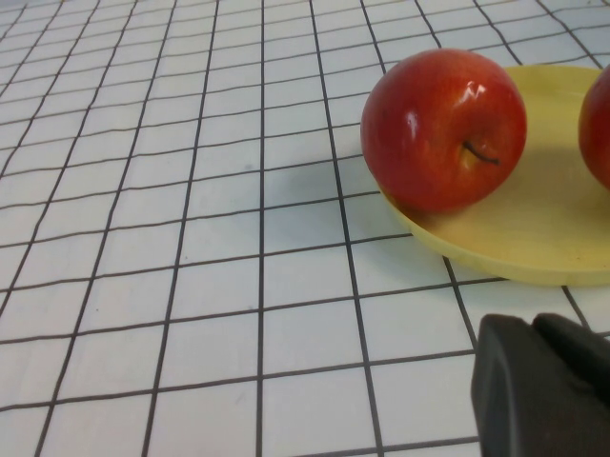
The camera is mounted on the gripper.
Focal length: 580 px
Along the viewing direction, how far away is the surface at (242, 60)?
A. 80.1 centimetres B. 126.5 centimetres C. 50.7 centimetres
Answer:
C
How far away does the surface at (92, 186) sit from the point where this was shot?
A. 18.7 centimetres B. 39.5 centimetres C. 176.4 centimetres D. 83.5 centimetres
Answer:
B
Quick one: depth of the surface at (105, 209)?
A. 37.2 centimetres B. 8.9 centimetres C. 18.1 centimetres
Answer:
A
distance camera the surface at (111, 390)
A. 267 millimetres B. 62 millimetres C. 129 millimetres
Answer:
A
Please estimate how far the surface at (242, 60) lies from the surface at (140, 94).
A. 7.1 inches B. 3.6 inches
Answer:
B
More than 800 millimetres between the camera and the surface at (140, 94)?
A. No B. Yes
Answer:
A
